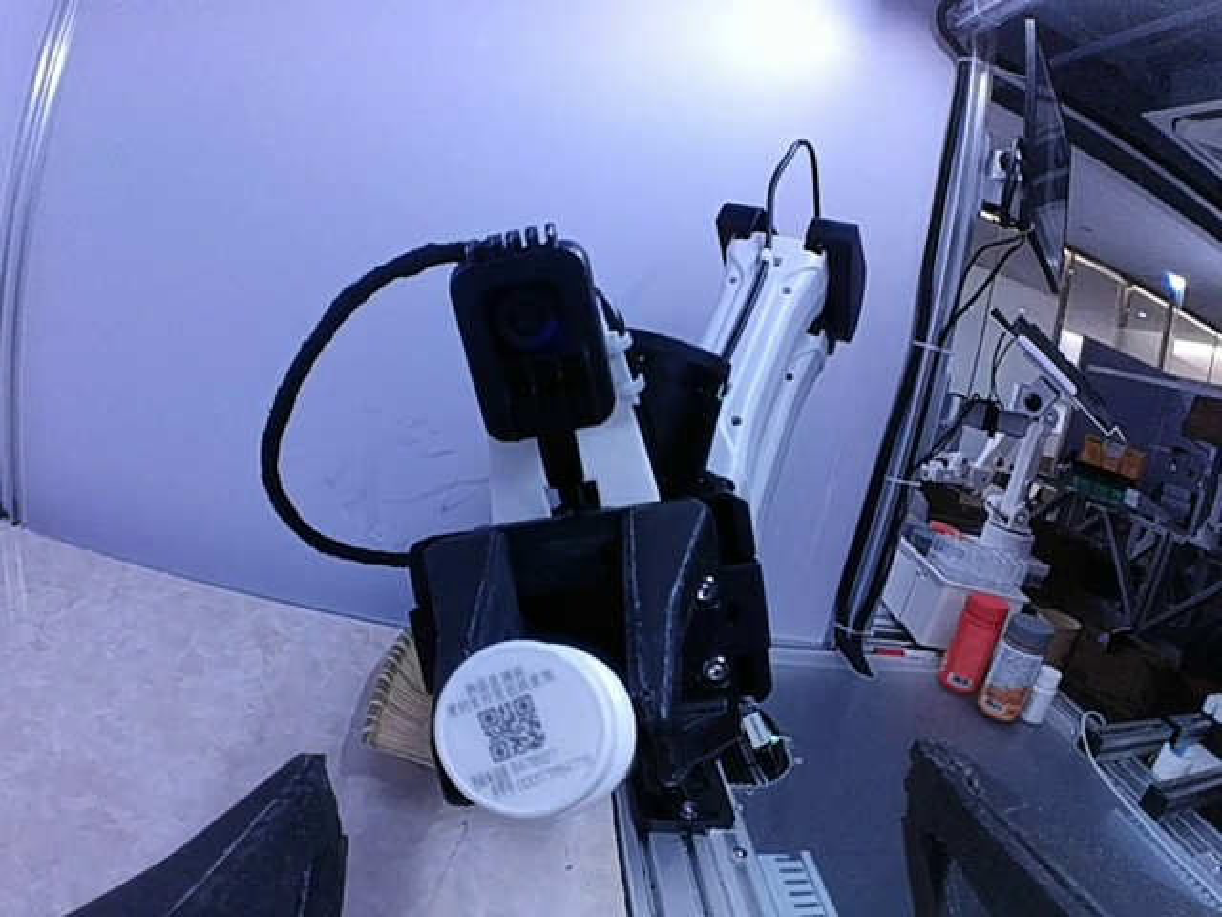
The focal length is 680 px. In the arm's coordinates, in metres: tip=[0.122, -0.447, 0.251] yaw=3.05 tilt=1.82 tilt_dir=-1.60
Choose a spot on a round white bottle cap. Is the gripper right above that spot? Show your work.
Round white bottle cap: at (531, 717)
Spot straight below the gripper: (621, 793)
Gap right in the picture: about -0.016 m
Gap up in the picture: about -0.005 m (as if seen from straight overhead; perspective puts the point's pixel above the landing spot)
Picture right, in the arm's axes = (cos(yaw), sin(yaw)) = (cos(3.05), sin(3.05)) = (-0.996, 0.091)
Picture up, in the arm's axes = (-sin(yaw), cos(yaw)) = (-0.091, -0.996)
Move = gap right * picture right + gap up * picture up = -0.016 * (-0.996, 0.091) + (-0.005) * (-0.091, -0.996) = (0.016, 0.004) m
New position = tip + move = (0.122, -0.447) + (0.016, 0.004) = (0.138, -0.443) m
Distance to move = sqrt(0.016^2 + 0.004^2) = 0.016 m
Lined up (within 0.02 m)? 0.016 < 0.02, so yes
